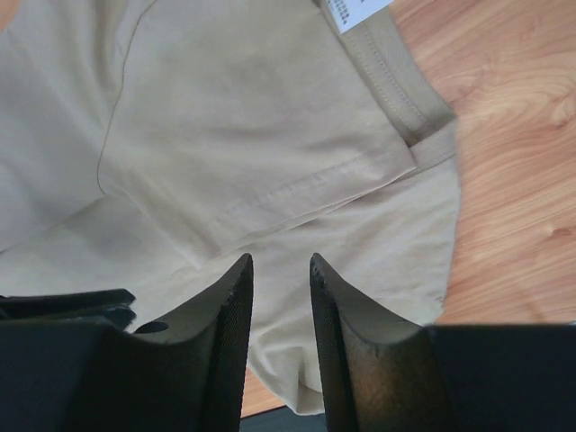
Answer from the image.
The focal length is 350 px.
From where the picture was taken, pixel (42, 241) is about 30.8 centimeters away.
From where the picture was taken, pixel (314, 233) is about 26.1 centimeters away.
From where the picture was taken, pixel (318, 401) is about 32.7 centimeters away.
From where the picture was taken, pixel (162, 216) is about 27.4 centimeters away.
